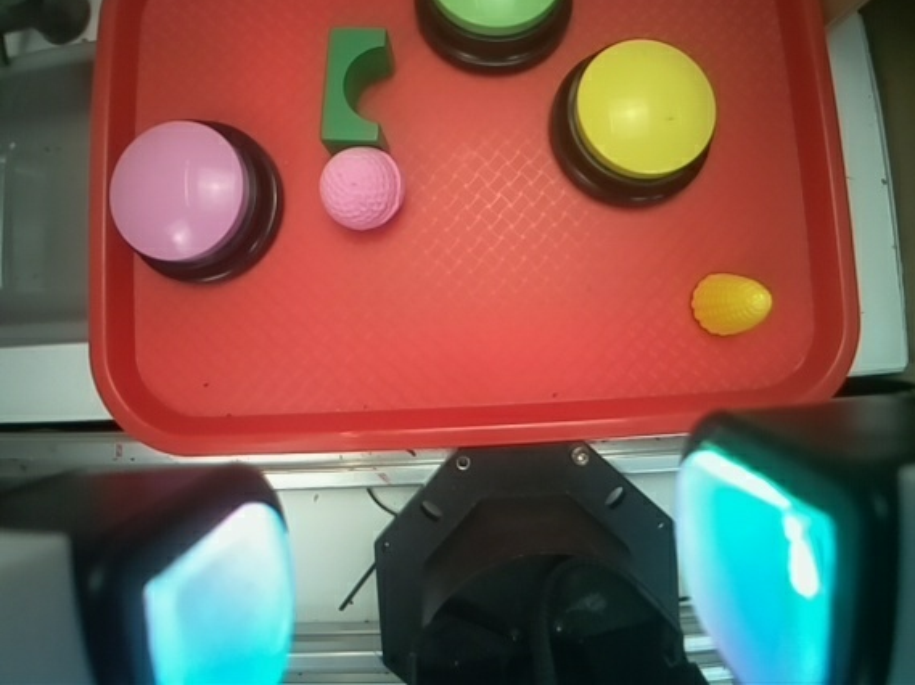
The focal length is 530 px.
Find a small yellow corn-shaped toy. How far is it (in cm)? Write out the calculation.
Pixel: (730, 303)
Edge pixels: (692, 304), (771, 304)
Size in the image = 771 − 692 = 79 px
Actual size ≈ 4.1 cm
Depth = focal length × actual size / size in the image = 530 × 4.1 / 79 = 27.5 cm
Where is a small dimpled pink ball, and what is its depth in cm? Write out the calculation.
Pixel: (362, 182)
Edge pixels: (320, 188), (404, 188)
Size in the image = 404 − 320 = 84 px
Actual size ≈ 4.0 cm
Depth = focal length × actual size / size in the image = 530 × 4.0 / 84 = 25.2 cm
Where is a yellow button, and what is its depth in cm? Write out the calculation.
Pixel: (645, 102)
Edge pixels: (576, 109), (714, 109)
Size in the image = 714 − 576 = 138 px
Actual size ≈ 7.1 cm
Depth = focal length × actual size / size in the image = 530 × 7.1 / 138 = 27.3 cm
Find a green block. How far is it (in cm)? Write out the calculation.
Pixel: (359, 50)
Edge pixels: (352, 145), (363, 30)
Size in the image = √((363 − 352)² + (145 − 30)²) = 116 px
Actual size ≈ 6.0 cm
Depth = focal length × actual size / size in the image = 530 × 6.0 / 116 = 27.4 cm
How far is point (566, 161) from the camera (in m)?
0.282
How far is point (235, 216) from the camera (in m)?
0.260
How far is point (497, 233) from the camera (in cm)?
29.0
